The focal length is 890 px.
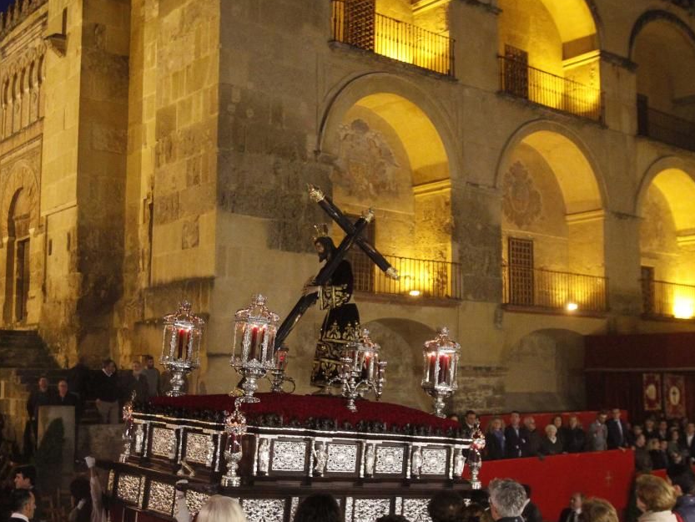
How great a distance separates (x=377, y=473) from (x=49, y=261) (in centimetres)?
1283

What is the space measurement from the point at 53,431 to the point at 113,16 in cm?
964

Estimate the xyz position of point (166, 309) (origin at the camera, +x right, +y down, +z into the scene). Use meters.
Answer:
(-3.03, 0.81, 14.88)

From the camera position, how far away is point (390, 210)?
1851 centimetres

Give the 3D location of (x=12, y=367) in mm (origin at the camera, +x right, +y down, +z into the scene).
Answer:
(-6141, 1955, 16175)

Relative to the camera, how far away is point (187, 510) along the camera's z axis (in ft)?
18.6

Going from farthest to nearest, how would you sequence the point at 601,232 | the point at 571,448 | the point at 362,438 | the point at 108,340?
the point at 601,232 → the point at 108,340 → the point at 571,448 → the point at 362,438

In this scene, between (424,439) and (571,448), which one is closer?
(424,439)

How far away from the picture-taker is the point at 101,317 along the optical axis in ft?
55.7

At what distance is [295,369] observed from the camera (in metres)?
14.3

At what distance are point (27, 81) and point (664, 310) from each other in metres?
17.0

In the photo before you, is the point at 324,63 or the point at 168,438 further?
the point at 324,63

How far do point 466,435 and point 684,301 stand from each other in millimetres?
18238

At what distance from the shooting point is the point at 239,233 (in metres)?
14.0

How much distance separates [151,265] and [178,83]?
3.19 m

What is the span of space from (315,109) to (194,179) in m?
2.40

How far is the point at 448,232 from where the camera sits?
17513mm

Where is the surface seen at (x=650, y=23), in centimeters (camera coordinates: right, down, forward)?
(765, -599, 2296)

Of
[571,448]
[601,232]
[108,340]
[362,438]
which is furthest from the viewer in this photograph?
[601,232]

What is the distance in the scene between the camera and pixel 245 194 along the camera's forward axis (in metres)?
14.1

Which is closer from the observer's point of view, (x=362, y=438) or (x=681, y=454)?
(x=362, y=438)

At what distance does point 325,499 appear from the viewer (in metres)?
4.23

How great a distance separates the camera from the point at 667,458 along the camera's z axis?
1399 cm
